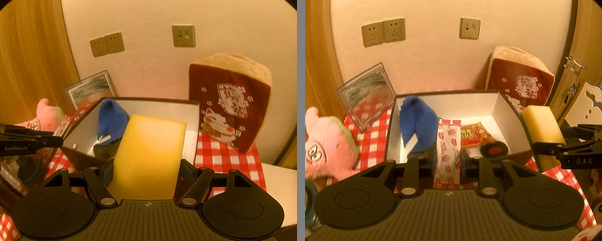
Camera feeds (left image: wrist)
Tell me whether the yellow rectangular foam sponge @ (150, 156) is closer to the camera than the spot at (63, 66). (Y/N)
Y
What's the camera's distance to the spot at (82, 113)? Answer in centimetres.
56.7 cm
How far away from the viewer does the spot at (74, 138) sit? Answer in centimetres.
37.8 cm
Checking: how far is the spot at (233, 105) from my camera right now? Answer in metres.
0.299 m
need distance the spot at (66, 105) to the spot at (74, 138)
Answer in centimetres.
32.9 cm
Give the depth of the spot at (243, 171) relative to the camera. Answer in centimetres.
29.8 cm
